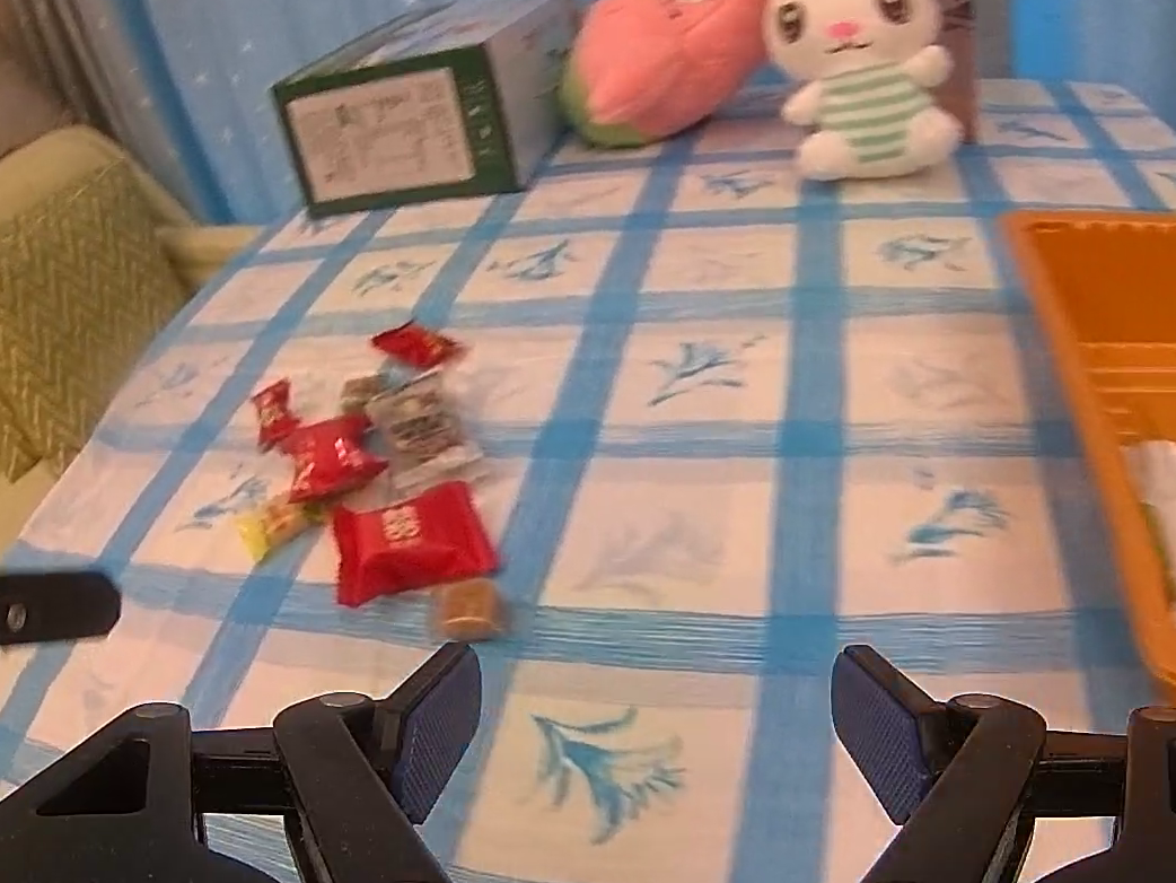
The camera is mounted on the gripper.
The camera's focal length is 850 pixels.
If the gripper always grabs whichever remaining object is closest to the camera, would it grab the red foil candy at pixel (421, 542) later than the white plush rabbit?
No
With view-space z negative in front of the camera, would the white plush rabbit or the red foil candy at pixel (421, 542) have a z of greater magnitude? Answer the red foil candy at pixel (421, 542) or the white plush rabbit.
The white plush rabbit
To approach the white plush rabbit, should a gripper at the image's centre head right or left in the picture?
Right
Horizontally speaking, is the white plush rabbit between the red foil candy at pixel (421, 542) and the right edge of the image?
Yes
